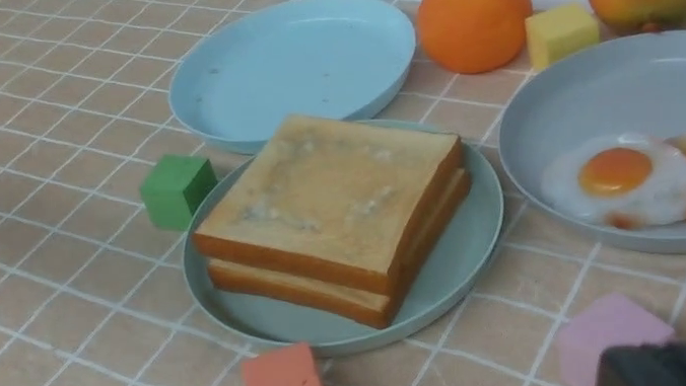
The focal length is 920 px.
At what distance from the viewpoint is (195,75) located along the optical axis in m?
0.700

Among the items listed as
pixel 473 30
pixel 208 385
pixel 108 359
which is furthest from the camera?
pixel 473 30

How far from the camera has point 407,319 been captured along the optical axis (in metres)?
0.452

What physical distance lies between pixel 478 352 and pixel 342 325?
0.073 meters

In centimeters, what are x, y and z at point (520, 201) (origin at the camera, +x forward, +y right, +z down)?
(53.1, 10.1, 0.5)

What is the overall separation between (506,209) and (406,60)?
0.155 m

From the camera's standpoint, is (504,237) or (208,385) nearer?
(208,385)

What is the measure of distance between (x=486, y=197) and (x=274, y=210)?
0.120m

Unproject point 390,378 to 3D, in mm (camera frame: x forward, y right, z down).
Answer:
(454, 23, 91)

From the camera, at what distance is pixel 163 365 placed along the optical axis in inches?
19.46

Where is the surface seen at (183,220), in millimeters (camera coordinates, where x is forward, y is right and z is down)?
(572, -100, 17)

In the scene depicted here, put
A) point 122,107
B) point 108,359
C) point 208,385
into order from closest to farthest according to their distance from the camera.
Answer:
1. point 208,385
2. point 108,359
3. point 122,107

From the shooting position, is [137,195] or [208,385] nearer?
[208,385]

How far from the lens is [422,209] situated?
0.488m

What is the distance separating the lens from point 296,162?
529 mm

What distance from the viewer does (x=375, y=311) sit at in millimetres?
466

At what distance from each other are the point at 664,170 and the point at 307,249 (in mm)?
195

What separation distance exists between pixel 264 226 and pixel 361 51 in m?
0.234

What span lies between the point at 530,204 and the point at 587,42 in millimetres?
134

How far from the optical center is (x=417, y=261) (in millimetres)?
493

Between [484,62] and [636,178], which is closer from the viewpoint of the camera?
[636,178]

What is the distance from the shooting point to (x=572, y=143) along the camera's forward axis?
55.5cm

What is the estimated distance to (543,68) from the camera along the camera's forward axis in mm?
614
